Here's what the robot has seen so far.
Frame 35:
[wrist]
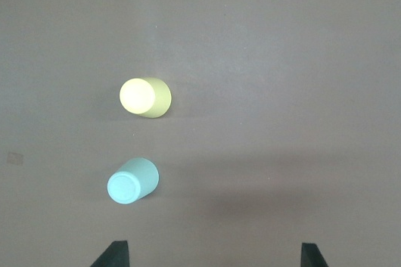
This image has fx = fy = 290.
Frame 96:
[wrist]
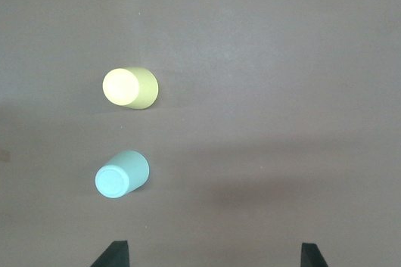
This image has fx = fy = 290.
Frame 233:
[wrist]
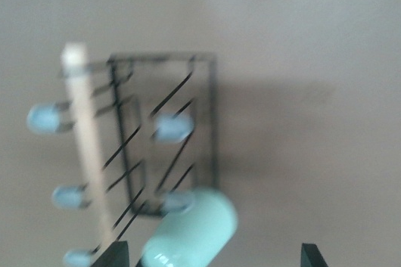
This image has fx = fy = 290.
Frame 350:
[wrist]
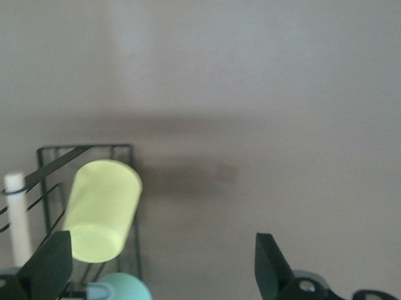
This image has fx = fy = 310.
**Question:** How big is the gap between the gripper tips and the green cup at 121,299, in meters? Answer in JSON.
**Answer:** {"answer_m": 0.197}

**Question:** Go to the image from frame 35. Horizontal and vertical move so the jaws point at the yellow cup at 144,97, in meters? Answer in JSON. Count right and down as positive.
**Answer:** {"right_m": -0.134, "down_m": -0.096}

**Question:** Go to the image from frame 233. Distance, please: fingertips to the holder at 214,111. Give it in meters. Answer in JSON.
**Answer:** {"answer_m": 0.234}

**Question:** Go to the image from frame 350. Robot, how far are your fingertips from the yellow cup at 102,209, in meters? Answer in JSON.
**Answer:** {"answer_m": 0.144}

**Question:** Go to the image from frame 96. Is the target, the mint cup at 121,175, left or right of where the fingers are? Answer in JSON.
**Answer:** {"answer": "left"}

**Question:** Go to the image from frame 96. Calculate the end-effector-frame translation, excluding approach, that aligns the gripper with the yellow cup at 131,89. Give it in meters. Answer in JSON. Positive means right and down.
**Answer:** {"right_m": -0.149, "down_m": -0.110}

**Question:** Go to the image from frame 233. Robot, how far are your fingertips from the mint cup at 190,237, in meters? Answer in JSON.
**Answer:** {"answer_m": 0.119}

